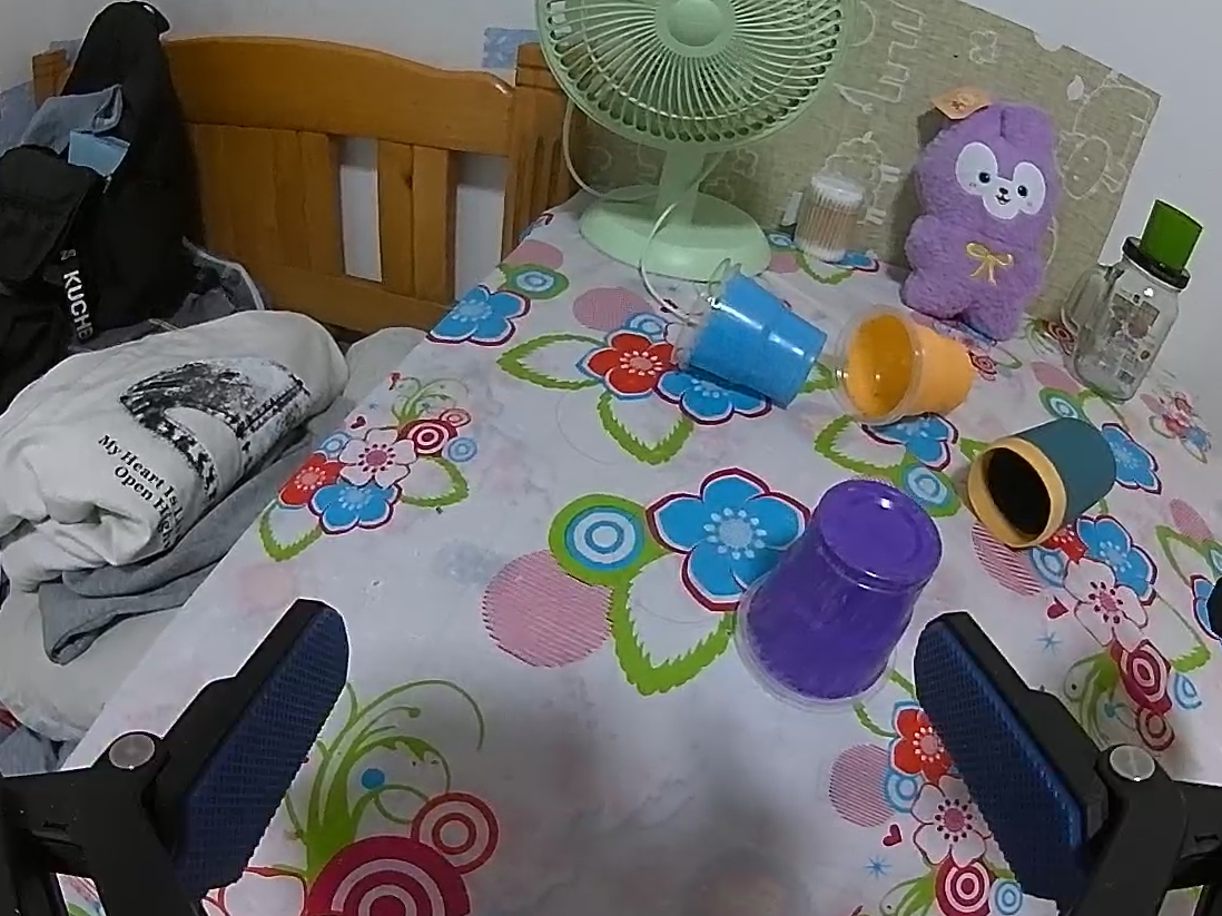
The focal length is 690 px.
If a sonar at the camera pinged, whose echo would come back first, the purple cup @ 838,592 or the blue cup @ 755,336?
The purple cup.
If depth is the z coordinate along the optical axis, pointing away from the lens, is the depth of the purple cup @ 838,592 higher than that of the blue cup @ 755,336?
No.
